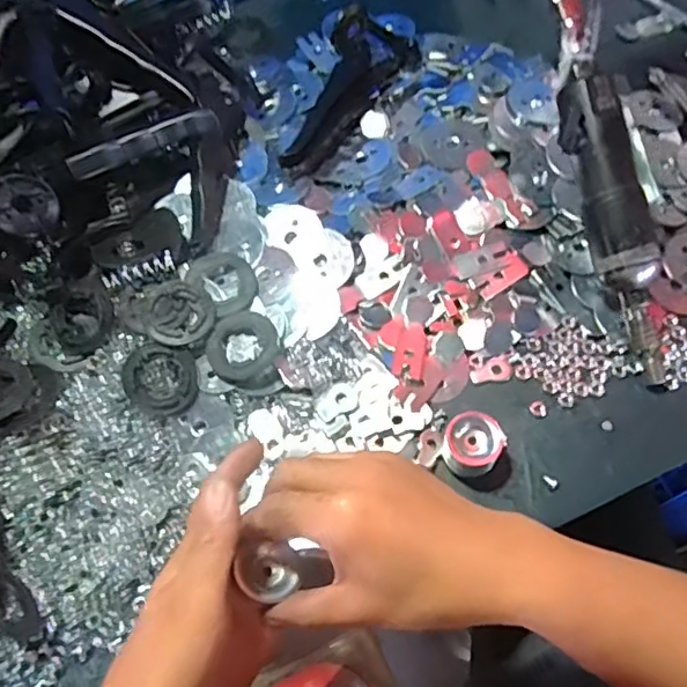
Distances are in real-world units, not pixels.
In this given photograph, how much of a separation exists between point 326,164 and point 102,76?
0.175 m

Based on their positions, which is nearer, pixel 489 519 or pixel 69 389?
pixel 489 519

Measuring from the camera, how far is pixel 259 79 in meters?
0.584

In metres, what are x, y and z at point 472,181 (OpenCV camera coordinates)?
(0.096, -0.120, 0.500)

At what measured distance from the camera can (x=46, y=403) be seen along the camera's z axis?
1.411 ft

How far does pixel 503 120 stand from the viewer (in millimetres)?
522

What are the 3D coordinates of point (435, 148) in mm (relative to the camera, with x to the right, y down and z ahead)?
(71, -148, 518)

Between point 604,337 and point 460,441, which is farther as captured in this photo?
point 604,337

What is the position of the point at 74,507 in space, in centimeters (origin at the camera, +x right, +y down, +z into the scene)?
(-17.1, 10.4, 41.3)

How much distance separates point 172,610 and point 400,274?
28.3 centimetres

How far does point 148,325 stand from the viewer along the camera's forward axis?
1.431ft

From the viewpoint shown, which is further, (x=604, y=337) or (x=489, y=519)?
(x=604, y=337)

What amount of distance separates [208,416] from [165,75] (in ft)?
0.817

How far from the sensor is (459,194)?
496 millimetres

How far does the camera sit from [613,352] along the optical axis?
0.453 m

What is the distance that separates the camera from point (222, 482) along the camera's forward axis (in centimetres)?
28.8

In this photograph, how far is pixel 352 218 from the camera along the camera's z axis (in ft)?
1.630

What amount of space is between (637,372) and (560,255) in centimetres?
10.2

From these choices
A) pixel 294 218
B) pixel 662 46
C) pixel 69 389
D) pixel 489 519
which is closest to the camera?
pixel 489 519

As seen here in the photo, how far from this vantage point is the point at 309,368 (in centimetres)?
43.5

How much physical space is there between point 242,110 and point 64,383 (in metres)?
0.258

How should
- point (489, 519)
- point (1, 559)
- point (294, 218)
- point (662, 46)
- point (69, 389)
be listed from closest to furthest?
1. point (489, 519)
2. point (1, 559)
3. point (69, 389)
4. point (294, 218)
5. point (662, 46)

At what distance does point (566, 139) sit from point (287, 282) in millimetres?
206
